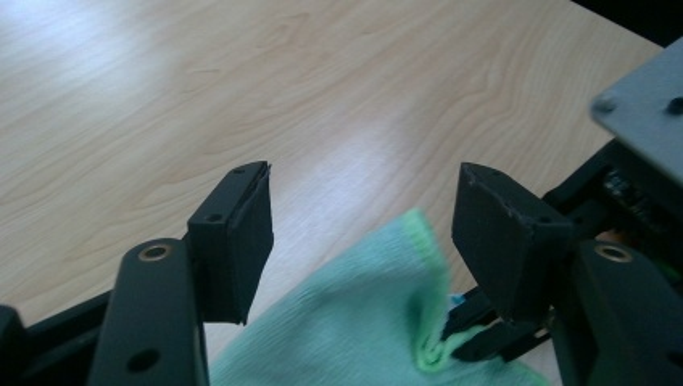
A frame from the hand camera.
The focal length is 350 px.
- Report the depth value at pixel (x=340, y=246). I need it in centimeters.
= 20.6
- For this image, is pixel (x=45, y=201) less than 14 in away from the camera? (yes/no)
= yes
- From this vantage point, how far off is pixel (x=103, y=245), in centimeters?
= 19.0
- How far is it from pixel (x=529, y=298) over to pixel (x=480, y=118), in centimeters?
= 21.7
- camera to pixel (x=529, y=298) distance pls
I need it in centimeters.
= 7.9
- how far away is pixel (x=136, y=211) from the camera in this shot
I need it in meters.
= 0.201
